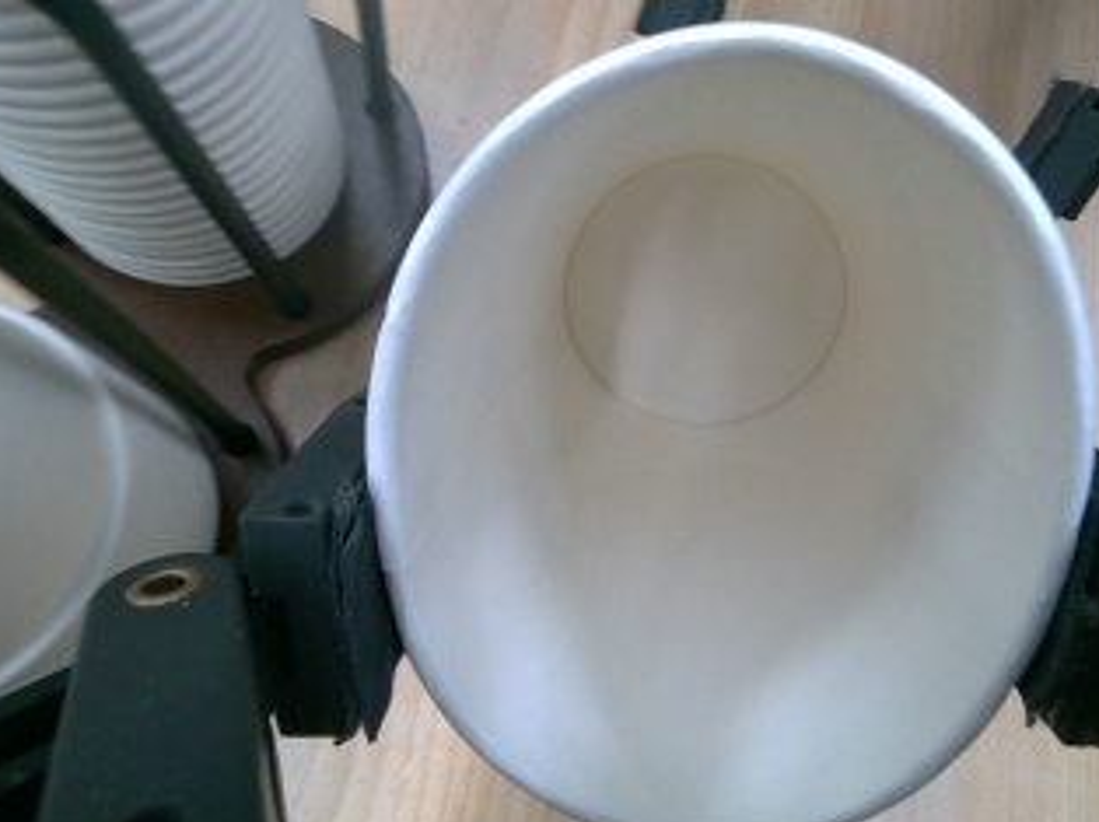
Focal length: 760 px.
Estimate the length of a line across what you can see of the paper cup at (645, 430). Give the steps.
Physical span ≈ 6.7 cm
Endpoints: (369, 430), (1093, 430)
Span in pixels = 1093 − 369 = 724 px
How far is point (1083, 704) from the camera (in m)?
0.07
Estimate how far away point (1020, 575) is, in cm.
7.5
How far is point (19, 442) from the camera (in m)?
0.11
